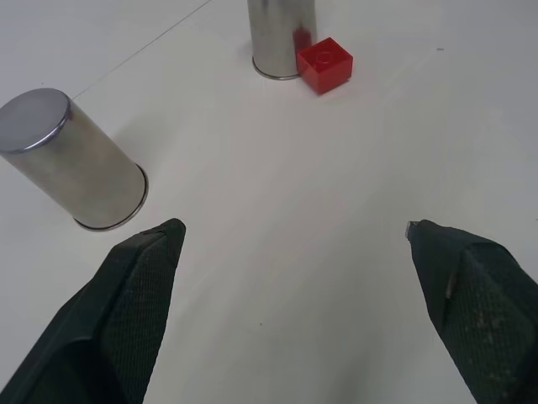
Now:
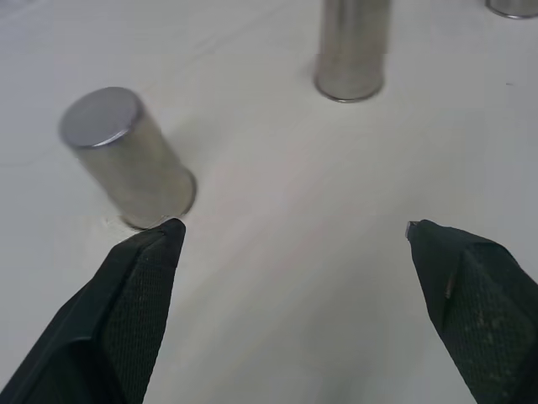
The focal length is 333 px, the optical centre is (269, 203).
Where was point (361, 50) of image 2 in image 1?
[290, 25]
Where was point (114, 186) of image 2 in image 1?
[57, 189]
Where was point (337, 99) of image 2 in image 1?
[278, 78]
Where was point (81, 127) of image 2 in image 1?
[11, 133]
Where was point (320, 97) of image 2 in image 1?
[262, 78]
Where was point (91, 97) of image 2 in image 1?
[18, 102]
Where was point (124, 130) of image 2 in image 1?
[55, 130]
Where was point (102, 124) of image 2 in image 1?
[31, 127]
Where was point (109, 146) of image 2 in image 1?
[41, 148]
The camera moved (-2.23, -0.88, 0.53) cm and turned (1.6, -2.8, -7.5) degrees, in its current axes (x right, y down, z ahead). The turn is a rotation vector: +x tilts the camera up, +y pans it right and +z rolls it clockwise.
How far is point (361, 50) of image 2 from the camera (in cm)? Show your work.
In image 1: (290, 25)
Lens distortion: small
Without the rotation = (290, 25) rotated by (-1.6, 2.8, 7.5) degrees = (328, 41)
Shift in x = 328 − 361 = -33 px
Pixels from centre = 328 − 269 = 59 px
Depth = (focal length × move right − pixels from centre × move ahead) / shift = (333 × (-2.23) − 59 × 0.53) / (-33) = (-742.59 − 31.27) / (-33) = -773.86 / (-33) = 23.5 cm
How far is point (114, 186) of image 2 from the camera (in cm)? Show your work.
In image 1: (57, 189)
Lens distortion: small
Without the rotation = (57, 189) rotated by (-1.6, 2.8, 7.5) degrees = (82, 173)
Shift in x = 82 − 114 = -32 px
Pixels from centre = 82 − 269 = -187 px
Depth = (focal length × move right − pixels from centre × move ahead) / shift = (333 × (-2.23) − (-187) × 0.53) / (-32) = (-742.59 − (-99.11)) / (-32) = -643.48 / (-32) = 20.1 cm
